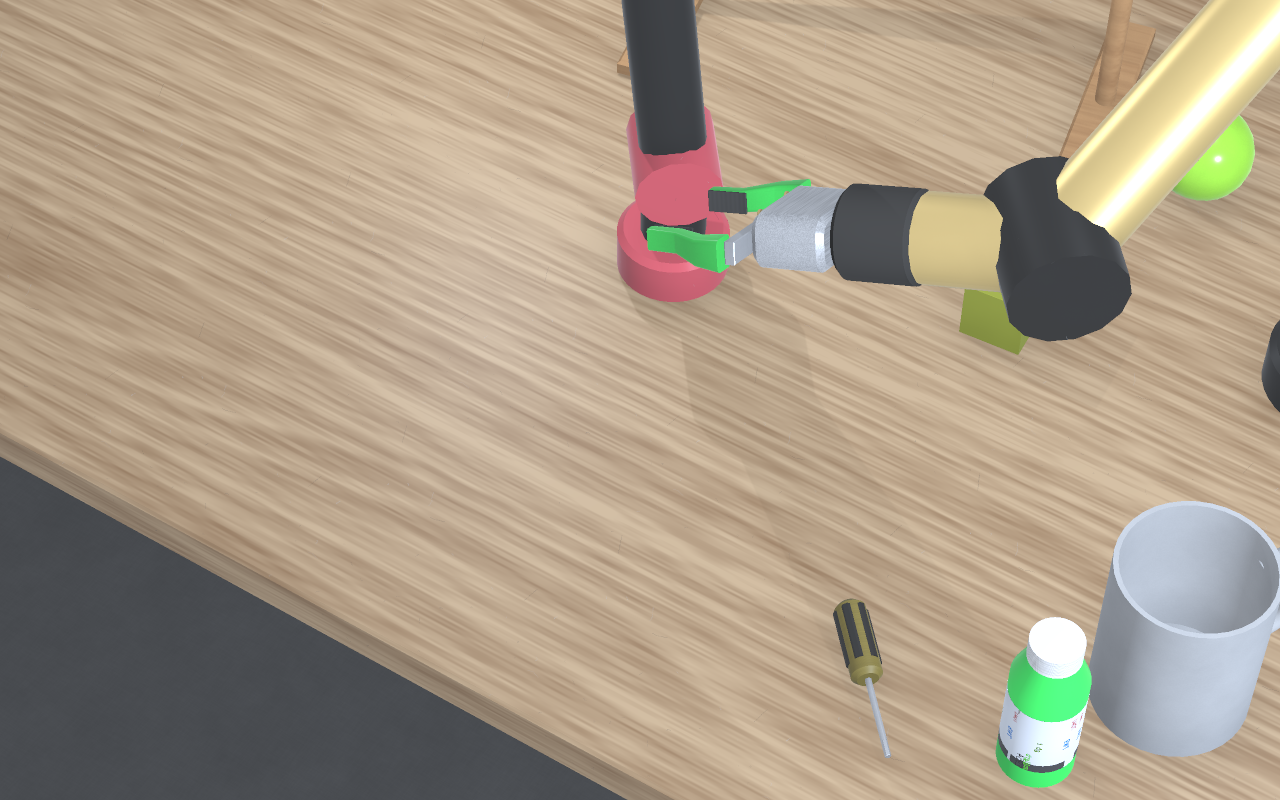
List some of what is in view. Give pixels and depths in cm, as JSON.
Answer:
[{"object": "bottle", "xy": [1044, 705], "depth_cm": 152.2}]

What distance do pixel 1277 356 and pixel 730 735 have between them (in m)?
0.415

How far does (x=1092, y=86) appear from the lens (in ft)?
6.280

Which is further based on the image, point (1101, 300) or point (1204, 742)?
point (1204, 742)

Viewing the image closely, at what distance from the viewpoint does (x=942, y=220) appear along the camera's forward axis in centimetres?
148.5

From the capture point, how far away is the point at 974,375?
1769 mm

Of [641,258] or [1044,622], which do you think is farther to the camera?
[641,258]

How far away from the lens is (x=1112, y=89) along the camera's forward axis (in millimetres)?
1891

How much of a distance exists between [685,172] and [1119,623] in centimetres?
38.6

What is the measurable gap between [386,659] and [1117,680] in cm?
41.2

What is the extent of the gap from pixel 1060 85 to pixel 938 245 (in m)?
0.483

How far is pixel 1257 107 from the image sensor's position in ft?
6.297

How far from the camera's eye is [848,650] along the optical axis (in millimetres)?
1619

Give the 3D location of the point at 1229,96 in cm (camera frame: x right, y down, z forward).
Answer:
(29.4, -15.1, 144.7)

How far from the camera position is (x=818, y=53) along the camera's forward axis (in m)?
1.951

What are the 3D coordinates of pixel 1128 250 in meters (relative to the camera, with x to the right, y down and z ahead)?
(0.309, -0.095, 1.836)

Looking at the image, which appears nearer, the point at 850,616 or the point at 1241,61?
the point at 1241,61

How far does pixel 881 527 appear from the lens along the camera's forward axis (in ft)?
5.556
